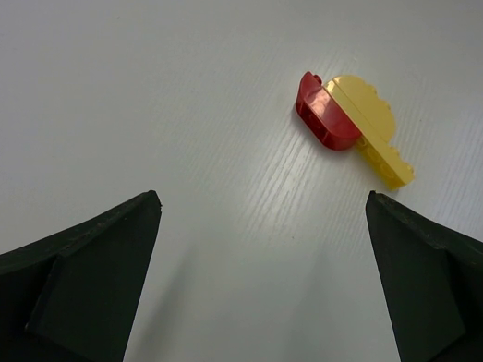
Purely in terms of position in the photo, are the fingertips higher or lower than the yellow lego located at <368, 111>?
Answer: lower
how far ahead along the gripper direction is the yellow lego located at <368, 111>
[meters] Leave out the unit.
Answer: 0.115
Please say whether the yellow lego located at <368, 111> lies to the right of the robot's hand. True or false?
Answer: true
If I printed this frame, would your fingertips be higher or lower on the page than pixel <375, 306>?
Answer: higher
